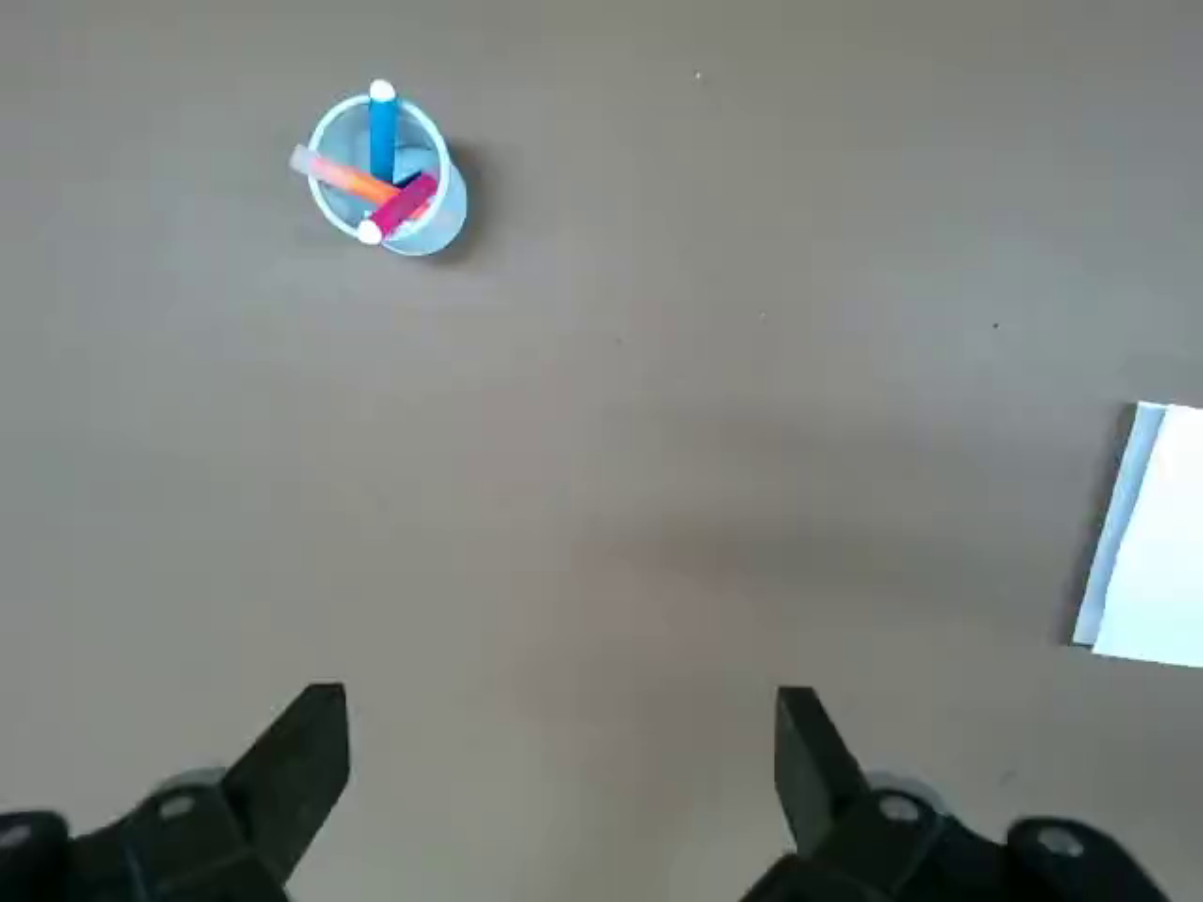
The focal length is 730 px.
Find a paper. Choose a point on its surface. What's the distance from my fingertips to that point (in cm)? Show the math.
Where the fingertips would meet: pixel (566, 698), depth ≈ 15.6 cm
Paper: pixel (1147, 536), depth ≈ 60.7 cm
Ahead = object depth - fingertip depth = 60.7 - 15.6 = 45.1 cm
Right of the fingertips ≈ 46.5 cm
Down from the fingertips ≈ 1.3 cm
Straight-line distance = sqrt(ahead^2 + right^2 + down^2) = sqrt(45.1^2 + 46.5^2 + 1.3^2) = 64.8 cm
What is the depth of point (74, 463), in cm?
59.4
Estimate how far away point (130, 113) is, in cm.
54.9
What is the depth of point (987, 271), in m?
0.572
